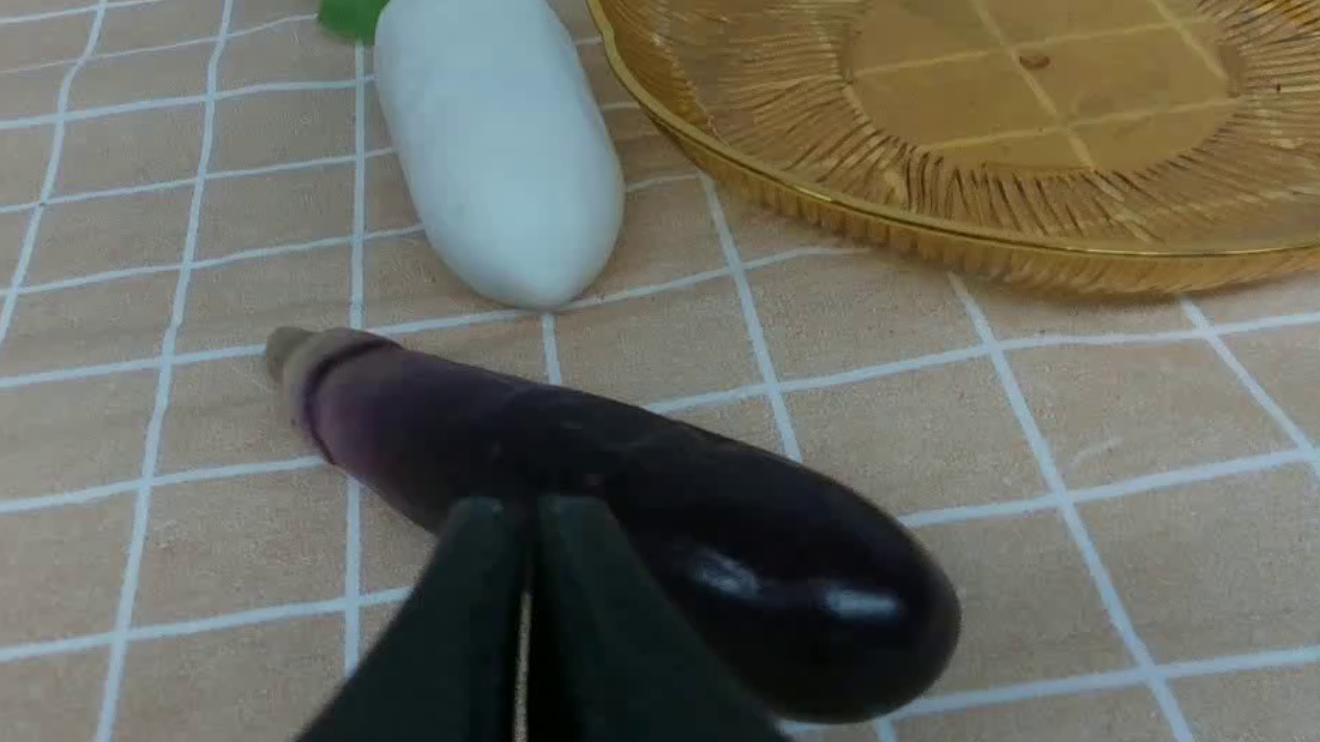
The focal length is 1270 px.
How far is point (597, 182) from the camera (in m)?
0.303
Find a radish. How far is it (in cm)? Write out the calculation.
Pixel: (501, 141)
Endpoints: (388, 125), (571, 45)
Apparent size = √((571 - 388)² + (125 - 45)²) = 200 px
Real size ≈ 5.2 cm
Distance = focal length · real size / apparent size = 1270 · 5.2 / 200 = 33.0 cm
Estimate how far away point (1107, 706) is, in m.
0.223
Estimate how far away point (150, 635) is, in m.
0.262
